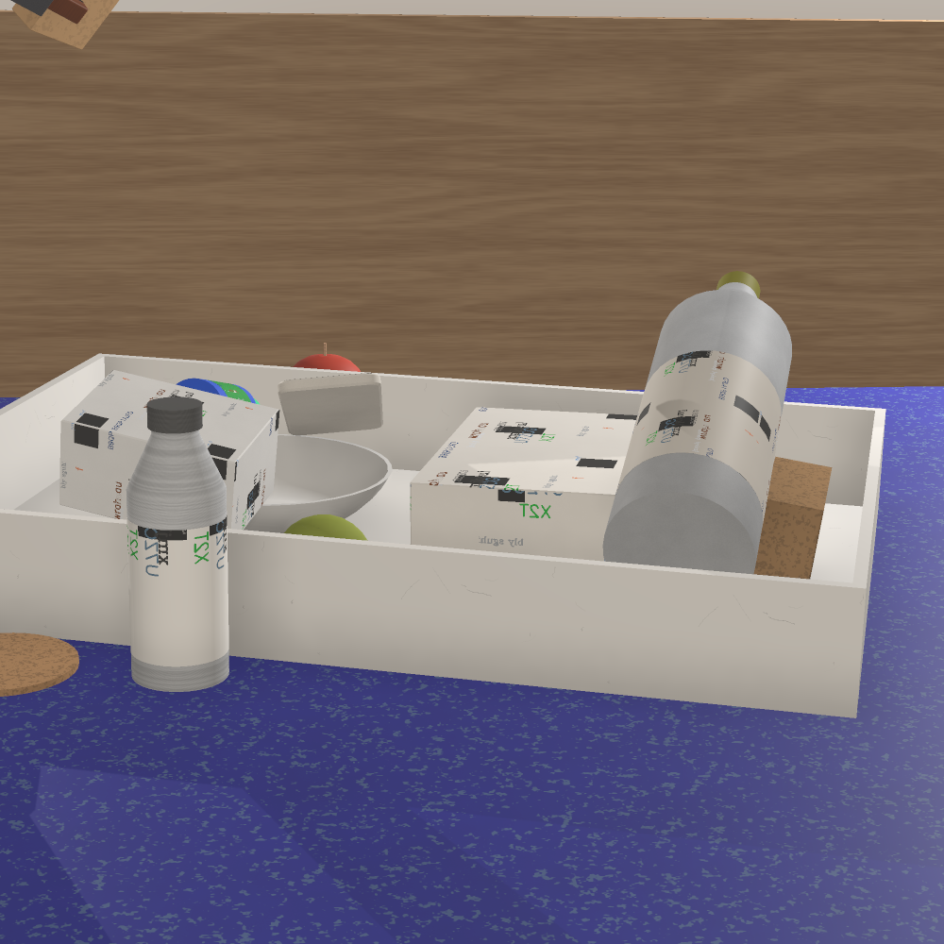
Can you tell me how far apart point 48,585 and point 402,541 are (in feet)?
0.904

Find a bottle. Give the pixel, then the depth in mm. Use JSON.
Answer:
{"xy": [704, 435], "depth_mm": 1208}

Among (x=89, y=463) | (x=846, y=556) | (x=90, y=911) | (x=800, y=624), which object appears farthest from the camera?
(x=846, y=556)

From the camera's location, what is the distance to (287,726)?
1.105 metres

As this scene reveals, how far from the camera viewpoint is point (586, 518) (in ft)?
4.306

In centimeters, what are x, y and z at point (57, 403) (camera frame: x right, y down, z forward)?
(-30.3, -5.0, 151.5)

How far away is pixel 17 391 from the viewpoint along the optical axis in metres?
1.919

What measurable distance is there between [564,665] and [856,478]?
0.419 metres

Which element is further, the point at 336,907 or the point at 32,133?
the point at 32,133

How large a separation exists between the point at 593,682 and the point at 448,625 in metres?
0.087

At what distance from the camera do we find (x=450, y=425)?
1552 millimetres

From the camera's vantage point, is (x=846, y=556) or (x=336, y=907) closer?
(x=336, y=907)

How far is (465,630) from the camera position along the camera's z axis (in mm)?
1166

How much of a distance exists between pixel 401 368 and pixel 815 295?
403 millimetres

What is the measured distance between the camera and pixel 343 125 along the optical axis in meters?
1.887

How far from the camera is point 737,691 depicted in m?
1.141

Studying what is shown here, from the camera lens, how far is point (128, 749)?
107.3 centimetres

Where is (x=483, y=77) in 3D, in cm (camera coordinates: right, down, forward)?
(1.1, -36.0, 189.1)
